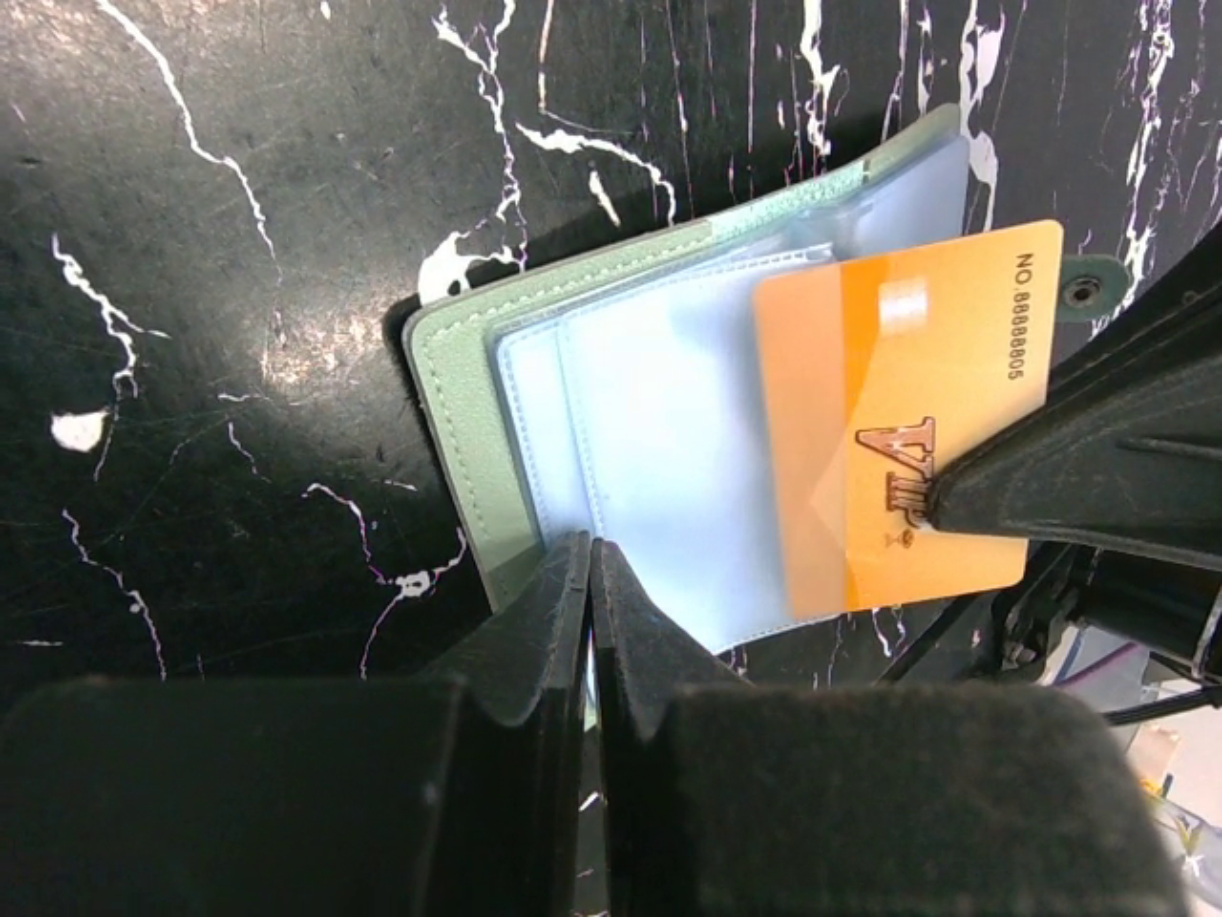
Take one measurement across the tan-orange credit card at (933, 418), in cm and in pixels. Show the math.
Actual span ≈ 5.3 cm
Edges: (771, 438), (1038, 406)
Span in the image = √((1038 − 771)² + (438 − 406)²) = 269 px
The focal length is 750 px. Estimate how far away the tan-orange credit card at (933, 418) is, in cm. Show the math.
Distance = focal length × actual span ÷ span in the image = 750 × 5.3 ÷ 269 = 14.8 cm
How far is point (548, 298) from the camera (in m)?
0.128
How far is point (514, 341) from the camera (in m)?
0.125
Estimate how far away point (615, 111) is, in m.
0.133
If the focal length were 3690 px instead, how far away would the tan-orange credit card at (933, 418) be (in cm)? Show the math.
Distance = focal length × actual span ÷ span in the image = 3690 × 5.3 ÷ 269 = 72.7 cm
